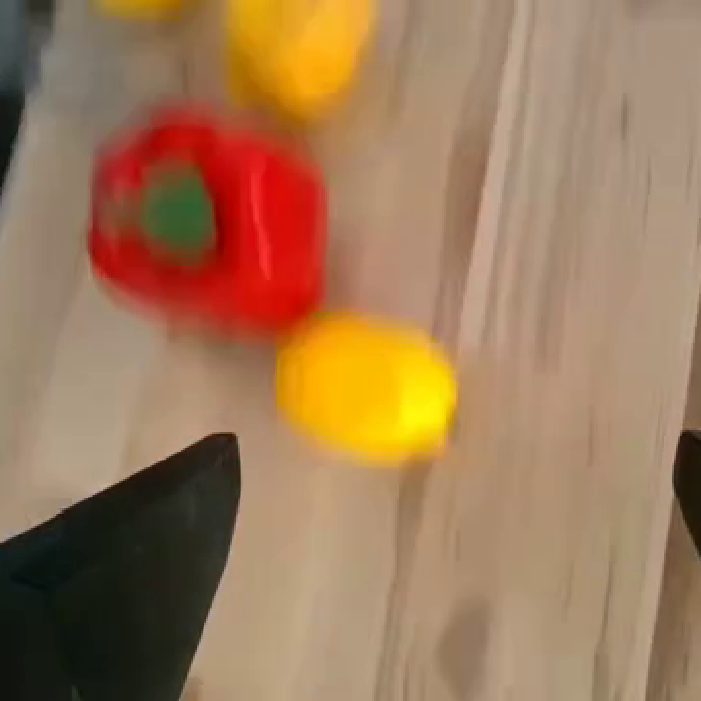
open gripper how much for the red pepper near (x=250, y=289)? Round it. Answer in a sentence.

From the image, the width of the red pepper near (x=250, y=289) is estimated at 0.07 m.

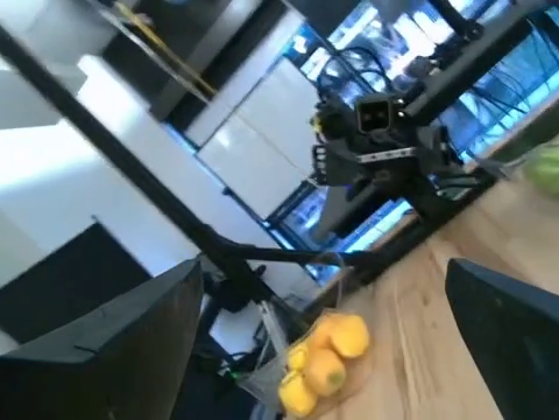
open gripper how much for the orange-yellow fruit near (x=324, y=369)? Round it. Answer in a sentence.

From the image, the width of the orange-yellow fruit near (x=324, y=369) is estimated at 0.05 m.

